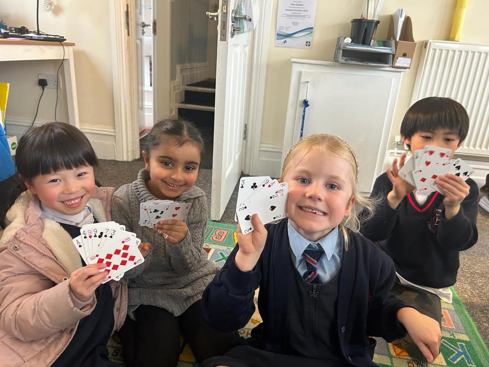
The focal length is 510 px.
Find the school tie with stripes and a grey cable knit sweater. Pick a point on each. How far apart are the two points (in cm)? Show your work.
School tie with stripes: at (312, 265), depth ≈ 108.5 cm
Grey cable knit sweater: at (166, 258), depth ≈ 131.6 cm
Gap across the image ≈ 35.0 cm
Depth gap = 131.6 - 108.5 = 23.1 cm
Straight-line distance = sqrt(gap across the image^2 + depth gap^2) = sqrt(35.0^2 + 23.1^2) = 41.9 cm
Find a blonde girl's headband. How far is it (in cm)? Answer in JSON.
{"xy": [350, 151], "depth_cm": 111.3}
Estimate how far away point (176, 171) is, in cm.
126.7
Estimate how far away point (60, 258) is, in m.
1.079
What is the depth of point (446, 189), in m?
1.257
